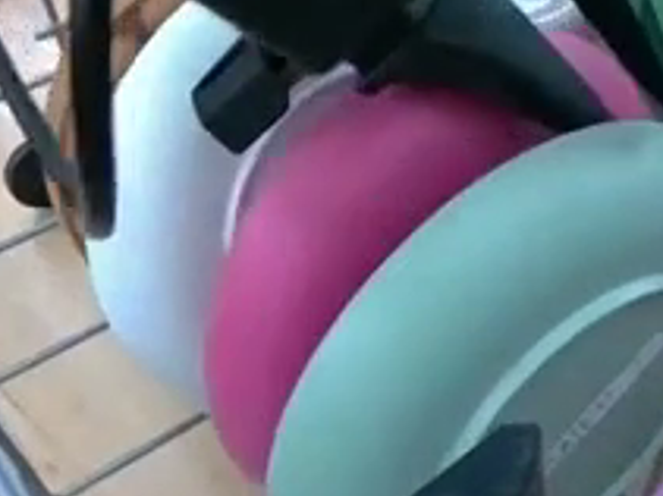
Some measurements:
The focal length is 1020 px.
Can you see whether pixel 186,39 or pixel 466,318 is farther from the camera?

Of pixel 186,39 and pixel 466,318, the camera is farther from pixel 186,39.

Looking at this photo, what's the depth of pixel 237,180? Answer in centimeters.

Looking through the camera, pixel 237,180 is about 32cm away.

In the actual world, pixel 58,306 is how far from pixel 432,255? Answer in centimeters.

In the real scene, pixel 58,306 and pixel 432,255 are separated by 32cm, point to point.

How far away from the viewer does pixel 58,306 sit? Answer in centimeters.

Judging by eye, pixel 58,306 is 54cm from the camera.

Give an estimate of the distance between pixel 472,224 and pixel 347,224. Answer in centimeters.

The real-world distance between pixel 472,224 and pixel 347,224 is approximately 4cm.

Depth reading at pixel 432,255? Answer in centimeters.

In this image, the depth of pixel 432,255 is roughly 26cm.

